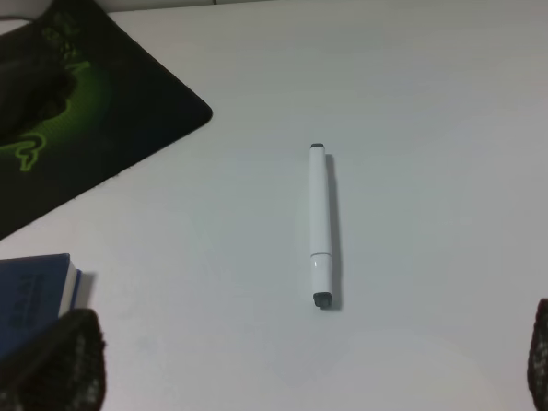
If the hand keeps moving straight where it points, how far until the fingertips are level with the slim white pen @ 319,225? 29cm
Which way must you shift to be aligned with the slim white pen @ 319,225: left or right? right
